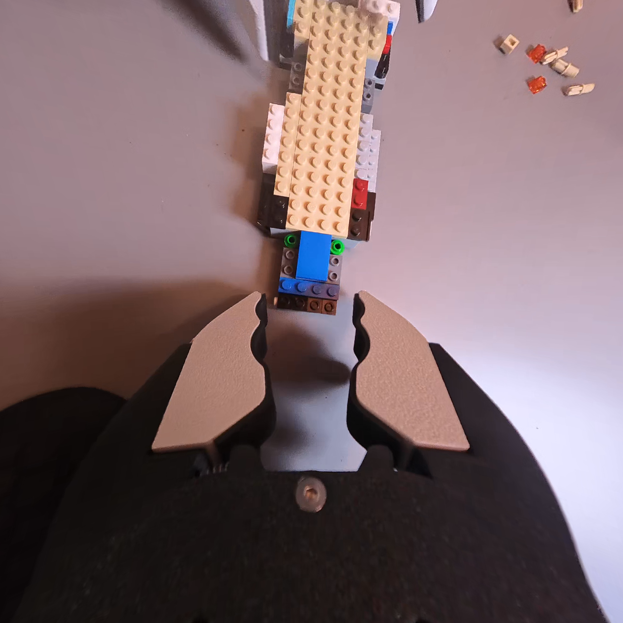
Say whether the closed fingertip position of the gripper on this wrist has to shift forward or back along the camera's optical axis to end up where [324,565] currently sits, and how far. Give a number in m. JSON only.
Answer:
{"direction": "back", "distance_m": 0.103}

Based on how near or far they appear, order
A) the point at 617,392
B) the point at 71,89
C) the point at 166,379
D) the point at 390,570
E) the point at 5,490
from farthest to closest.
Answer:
the point at 617,392 > the point at 71,89 > the point at 5,490 > the point at 166,379 > the point at 390,570

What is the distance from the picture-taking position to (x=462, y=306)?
0.16 meters

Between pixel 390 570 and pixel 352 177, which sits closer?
pixel 390 570

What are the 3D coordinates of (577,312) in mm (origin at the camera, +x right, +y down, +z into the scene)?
(171, 1, 168)

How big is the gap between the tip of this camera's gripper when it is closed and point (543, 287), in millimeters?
150

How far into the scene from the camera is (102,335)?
0.14 metres

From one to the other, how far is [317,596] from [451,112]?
0.23 meters

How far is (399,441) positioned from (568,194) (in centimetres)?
21.5

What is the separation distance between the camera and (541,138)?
0.17m

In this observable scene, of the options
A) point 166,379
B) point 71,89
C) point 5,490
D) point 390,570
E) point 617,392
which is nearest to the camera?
point 390,570

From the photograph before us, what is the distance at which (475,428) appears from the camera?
0.214 feet

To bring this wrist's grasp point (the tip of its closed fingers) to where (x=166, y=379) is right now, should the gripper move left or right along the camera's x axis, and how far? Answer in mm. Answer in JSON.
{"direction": "left", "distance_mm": 43}

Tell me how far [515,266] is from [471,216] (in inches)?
1.66

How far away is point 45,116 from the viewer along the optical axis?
140mm

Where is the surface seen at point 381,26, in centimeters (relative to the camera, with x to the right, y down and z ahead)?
(3.8, -15.5, 14.2)

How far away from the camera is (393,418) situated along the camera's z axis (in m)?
0.07

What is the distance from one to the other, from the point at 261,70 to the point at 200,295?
13.9 centimetres

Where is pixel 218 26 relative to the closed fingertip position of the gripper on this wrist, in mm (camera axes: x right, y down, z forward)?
(-54, -160, 10)

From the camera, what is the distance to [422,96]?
16.6 cm

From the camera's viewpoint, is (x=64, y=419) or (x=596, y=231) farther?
(x=596, y=231)

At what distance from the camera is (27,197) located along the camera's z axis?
137mm

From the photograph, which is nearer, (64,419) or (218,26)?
(64,419)

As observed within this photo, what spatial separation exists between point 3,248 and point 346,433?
205mm

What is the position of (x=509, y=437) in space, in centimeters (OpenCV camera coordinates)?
(4.8, 3.1, 6.3)

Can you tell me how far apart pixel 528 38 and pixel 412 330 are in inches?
9.20

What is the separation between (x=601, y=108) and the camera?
180 millimetres
